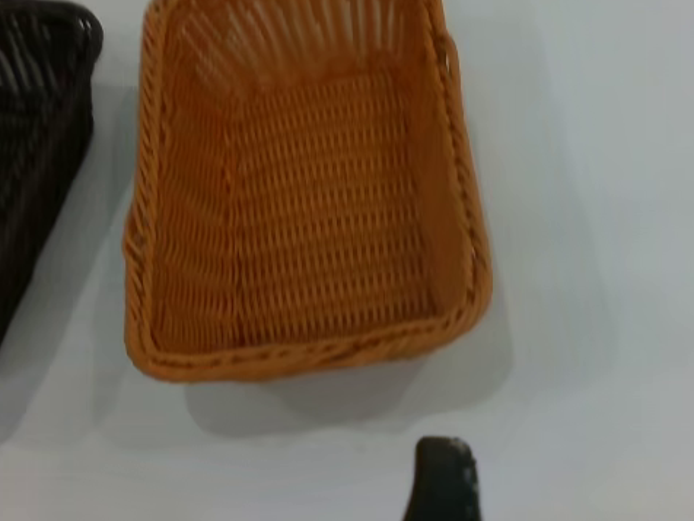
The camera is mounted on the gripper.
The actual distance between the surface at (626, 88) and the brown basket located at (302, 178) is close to two hundred twenty millimetres.
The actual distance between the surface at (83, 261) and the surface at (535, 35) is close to three hundred forty-six millimetres.
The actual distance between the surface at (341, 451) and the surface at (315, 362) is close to eighty-seven millimetres.
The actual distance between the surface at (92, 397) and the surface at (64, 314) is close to sixty-five millimetres.
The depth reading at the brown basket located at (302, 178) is five hundred eighty-eight millimetres.
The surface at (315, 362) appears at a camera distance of four hundred thirty-two millimetres.
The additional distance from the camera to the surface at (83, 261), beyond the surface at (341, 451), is ninety-nine millimetres.
